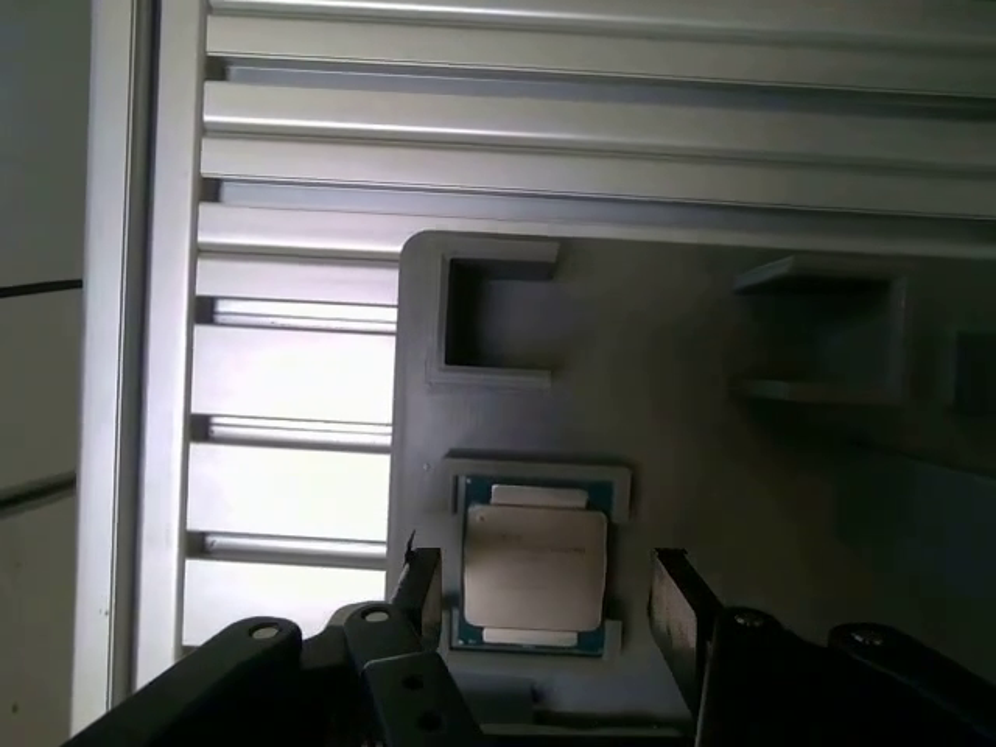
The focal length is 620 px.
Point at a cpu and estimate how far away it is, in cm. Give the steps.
Location: (533, 568)
Endpoints: (527, 653), (536, 466)
Apparent size = √((536 − 527)² + (653 − 466)²) = 187 px
Physical size ≈ 5.9 cm
Depth = focal length × physical size ÷ apparent size = 620 × 5.9 ÷ 187 = 19.6 cm
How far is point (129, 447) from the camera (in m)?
0.207
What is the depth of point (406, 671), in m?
0.088
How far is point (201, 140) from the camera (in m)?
0.203
